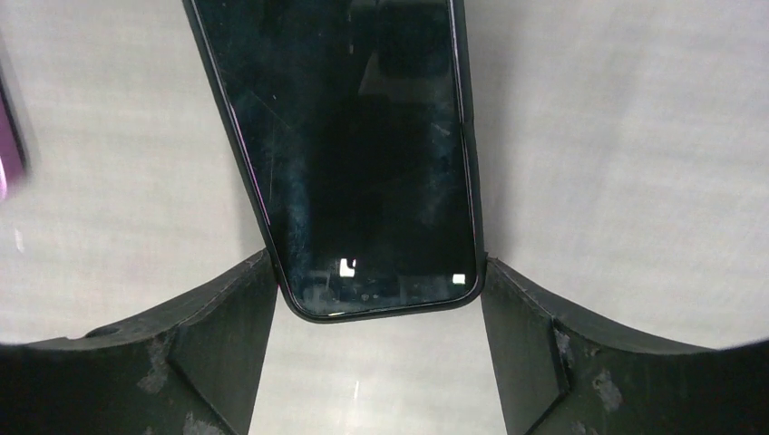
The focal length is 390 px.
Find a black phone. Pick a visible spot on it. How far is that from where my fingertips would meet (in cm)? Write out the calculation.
Where the fingertips would meet: pixel (378, 263), depth ≈ 14.9 cm
Black phone: pixel (340, 72), depth ≈ 11.2 cm
Forward = object depth - fingertip depth = 11.2 - 14.9 = -3.7 cm
Right of the fingertips ≈ -1.0 cm
Down from the fingertips ≈ -5.9 cm
Straight-line distance = √(forward² + right² + down²) = √((-3.7)² + (-1.0)² + (-5.9)²) = 7.0 cm
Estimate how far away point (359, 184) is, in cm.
12.5
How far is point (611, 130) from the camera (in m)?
0.130
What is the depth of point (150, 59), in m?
0.125
